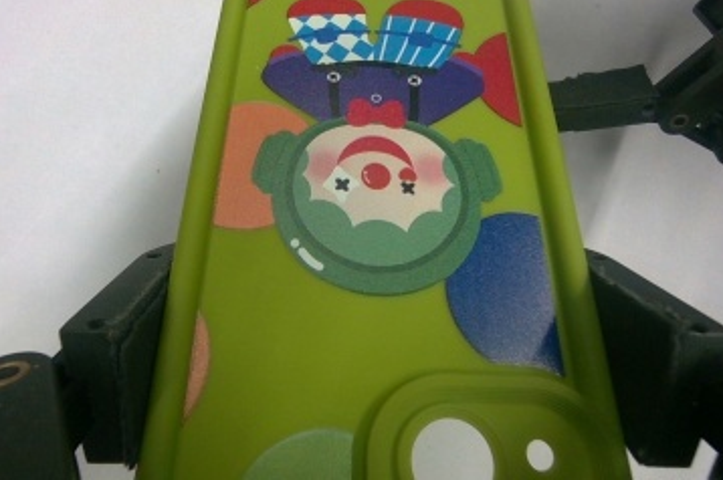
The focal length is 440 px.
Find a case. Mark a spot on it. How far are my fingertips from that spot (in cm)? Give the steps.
Where the fingertips would meet: at (366, 267), depth: about 11.4 cm
Case: at (366, 299), depth: about 7.3 cm
Ahead = object depth - fingertip depth = 7.3 - 11.4 = -4.1 cm
Right of the fingertips: about -0.3 cm
Down from the fingertips: about 0.3 cm
Distance = sqrt(ahead^2 + right^2 + down^2) = sqrt((-4.1)^2 + (-0.3)^2 + 0.3^2) = 4.1 cm
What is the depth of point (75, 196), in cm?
17.4
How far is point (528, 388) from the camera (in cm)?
6.6
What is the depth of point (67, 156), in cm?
17.9
